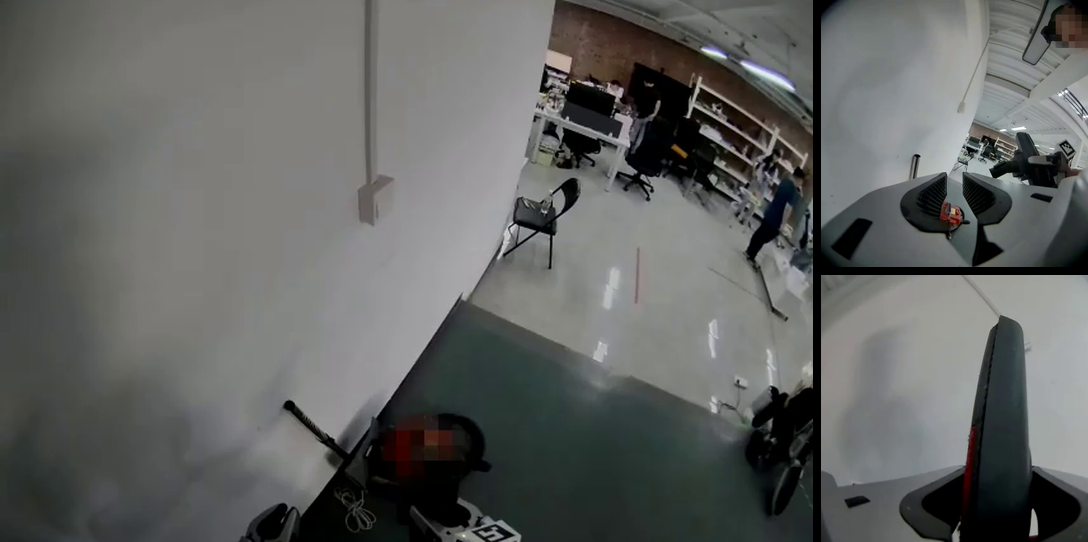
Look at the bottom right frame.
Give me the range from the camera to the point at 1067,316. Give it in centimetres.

approximately 55.0 cm

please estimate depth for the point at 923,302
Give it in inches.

approximately 23.5 in

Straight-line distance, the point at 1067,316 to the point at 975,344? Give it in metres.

approximately 0.813 m

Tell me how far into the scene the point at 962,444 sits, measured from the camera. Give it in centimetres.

approximately 52.8 cm

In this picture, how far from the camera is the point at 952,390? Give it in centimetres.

approximately 54.7 cm

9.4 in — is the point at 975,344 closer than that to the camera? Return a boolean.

false

